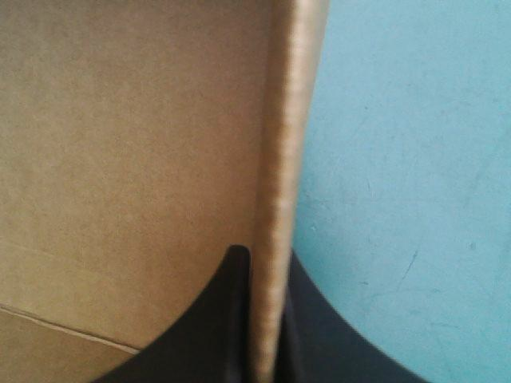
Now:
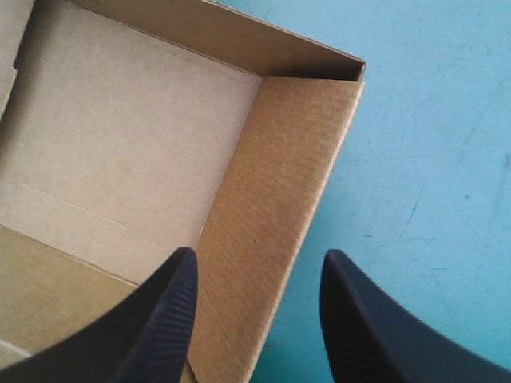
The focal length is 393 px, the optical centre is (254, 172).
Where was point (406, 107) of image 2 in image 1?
[408, 148]
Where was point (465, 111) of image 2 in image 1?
[470, 156]
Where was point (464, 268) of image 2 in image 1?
[468, 326]
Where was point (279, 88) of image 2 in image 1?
moved
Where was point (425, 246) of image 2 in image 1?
[425, 297]
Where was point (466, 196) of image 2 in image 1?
[471, 246]
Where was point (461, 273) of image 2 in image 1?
[464, 331]
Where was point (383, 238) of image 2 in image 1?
[380, 285]
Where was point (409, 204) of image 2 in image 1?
[410, 250]
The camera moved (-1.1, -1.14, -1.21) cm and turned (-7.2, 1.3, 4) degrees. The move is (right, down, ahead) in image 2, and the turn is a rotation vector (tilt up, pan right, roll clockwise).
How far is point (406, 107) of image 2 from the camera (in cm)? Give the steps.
Same point in image 1: (408, 148)
Lens distortion: small
With the camera's turn undone = (408, 148) rotated by (7.2, -1.3, -4) degrees = (397, 88)
Disparity in y = 88 - 107 = -19 px
Pixels from centre = 88 - 172 = -84 px
Depth = (focal length · move down - pixels from centre · move ahead) / disparity = (393 · (-1.14) - (-84) · (-1.21)) / (-19) = (-448.02 - 101.64) / (-19) = -549.66 / (-19) = 28.9 cm
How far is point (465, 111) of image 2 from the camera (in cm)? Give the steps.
Same point in image 1: (470, 156)
Lens distortion: small
With the camera's turn undone = (470, 156) rotated by (7.2, -1.3, -4) degrees = (458, 92)
Disparity in y = 92 - 111 = -19 px
Pixels from centre = 92 - 172 = -80 px
Depth = (focal length · move down - pixels from centre · move ahead) / disparity = (393 · (-1.14) - (-80) · (-1.21)) / (-19) = (-448.02 - 96.8) / (-19) = -544.82 / (-19) = 28.7 cm
